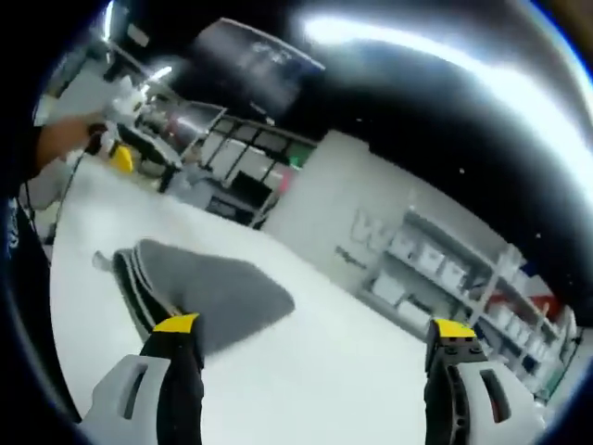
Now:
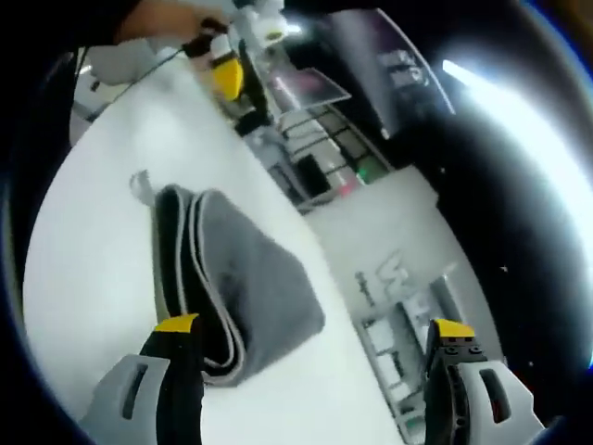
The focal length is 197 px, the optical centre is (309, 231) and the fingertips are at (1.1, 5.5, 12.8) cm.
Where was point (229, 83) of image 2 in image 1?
[124, 164]
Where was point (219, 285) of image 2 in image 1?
[171, 299]
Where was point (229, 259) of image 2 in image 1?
[170, 279]
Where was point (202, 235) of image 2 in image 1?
[144, 271]
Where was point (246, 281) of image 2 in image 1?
[188, 289]
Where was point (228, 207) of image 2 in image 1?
[158, 245]
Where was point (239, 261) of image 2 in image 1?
[179, 278]
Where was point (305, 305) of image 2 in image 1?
[266, 293]
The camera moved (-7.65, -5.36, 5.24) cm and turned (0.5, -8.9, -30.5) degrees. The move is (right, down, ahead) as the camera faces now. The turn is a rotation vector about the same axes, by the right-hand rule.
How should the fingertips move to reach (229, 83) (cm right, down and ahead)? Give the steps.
In image 1: (124, 164)
Lens distortion: too large to triangulate
Estimated depth ≈ 13.9 cm
Right of the camera ≈ -7.8 cm
Down from the camera ≈ -14.3 cm
From the fingertips = (right, down, depth) - fingertips = (-7.8, -14.3, 13.9) - (1.1, 5.5, 12.8) = (-8.9, -19.8, 1.1) cm
Would closing now pinch that exact spot? no
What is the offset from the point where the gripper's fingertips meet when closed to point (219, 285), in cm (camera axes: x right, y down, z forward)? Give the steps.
In image 1: (171, 299)
Lens distortion: too large to triangulate
Estimated depth ≈ 14.3 cm
Right of the camera ≈ -7.3 cm
Down from the camera ≈ 4.4 cm
From the fingertips = (right, down, depth) - fingertips = (-7.3, 4.4, 14.3) - (1.1, 5.5, 12.8) = (-8.4, -1.1, 1.5) cm
Would closing now pinch that exact spot? no
